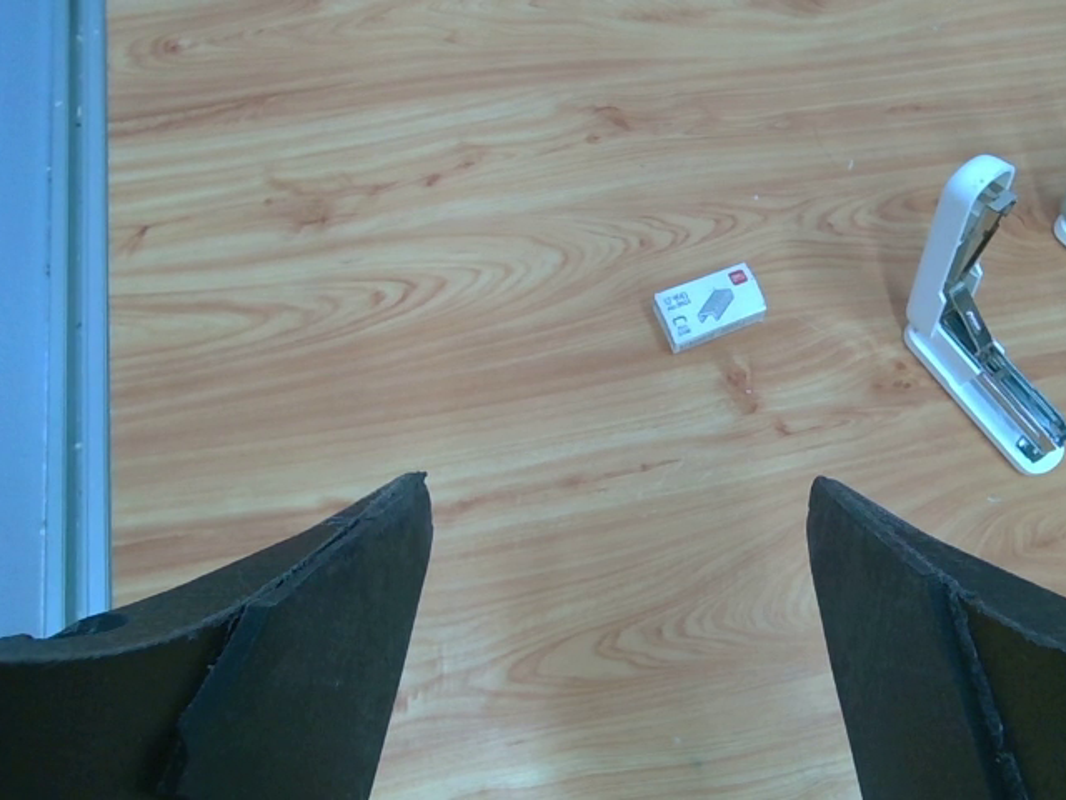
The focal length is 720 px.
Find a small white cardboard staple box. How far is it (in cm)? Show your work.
Location: (707, 307)
Endpoints: (662, 324), (758, 287)
Size in pixels = √((758 − 662)² + (324 − 287)²) = 103 px
Real size ≈ 5.6 cm
Distance = focal length × real size / size in pixels = 720 × 5.6 / 103 = 39.1 cm
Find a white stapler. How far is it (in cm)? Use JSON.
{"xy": [951, 342], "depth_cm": 37.3}
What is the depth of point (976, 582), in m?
0.091
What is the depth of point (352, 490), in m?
0.359
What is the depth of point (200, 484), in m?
0.355
